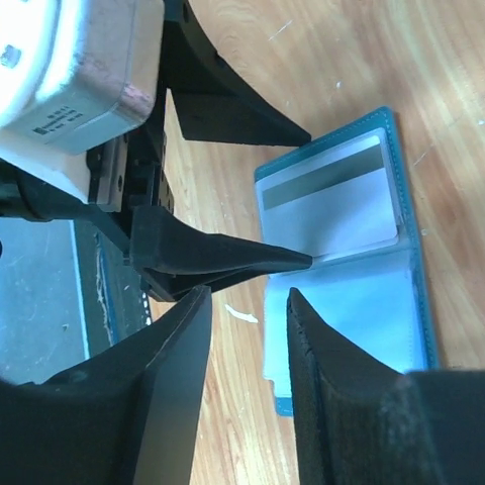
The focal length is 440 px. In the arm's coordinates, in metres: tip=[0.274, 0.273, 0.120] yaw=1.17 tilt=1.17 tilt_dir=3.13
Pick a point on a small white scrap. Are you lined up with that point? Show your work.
Small white scrap: pixel (247, 317)
Spot straight below the gripper: (375, 299)
Error right in the image ≈ -0.106 m
Error up in the image ≈ -0.011 m
Image right, in the arm's axes = (cos(yaw), sin(yaw)) = (cos(1.17), sin(1.17)) = (0.390, 0.921)
Image up, in the arm's axes = (-sin(yaw), cos(yaw)) = (-0.921, 0.390)
Move = error right × image right + error up × image up = -0.106 × (0.390, 0.921) + (-0.011) × (-0.921, 0.390) = (-0.031, -0.102) m
New position = tip + move = (0.274, 0.273) + (-0.031, -0.102) = (0.243, 0.171) m
Length of the move = √((-0.031)² + (-0.102)²) = 0.107 m
Lined up (within 0.02 m)? 0.107 ≥ 0.02, so no
